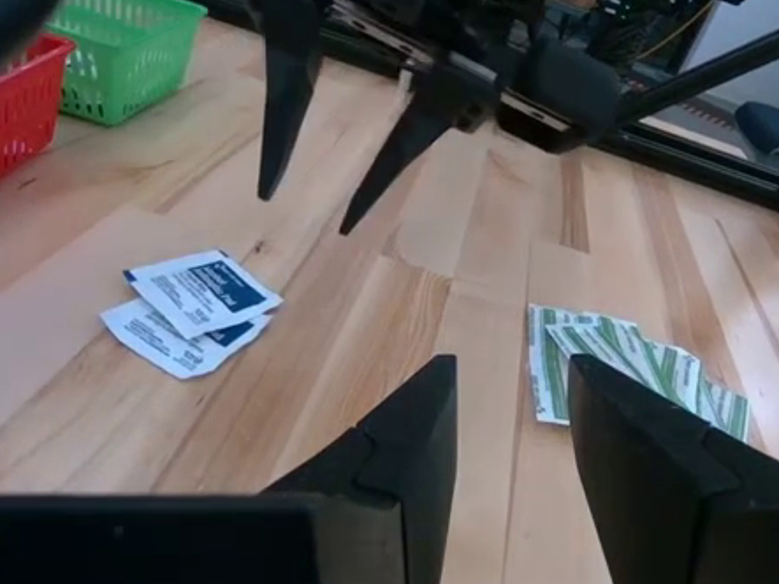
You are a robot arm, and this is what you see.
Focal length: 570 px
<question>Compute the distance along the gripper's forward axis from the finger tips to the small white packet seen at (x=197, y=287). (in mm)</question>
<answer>146 millimetres along the approach axis.</answer>
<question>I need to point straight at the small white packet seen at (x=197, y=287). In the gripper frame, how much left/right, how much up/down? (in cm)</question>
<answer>Move 13.2 centimetres to the left and 3.4 centimetres down.</answer>
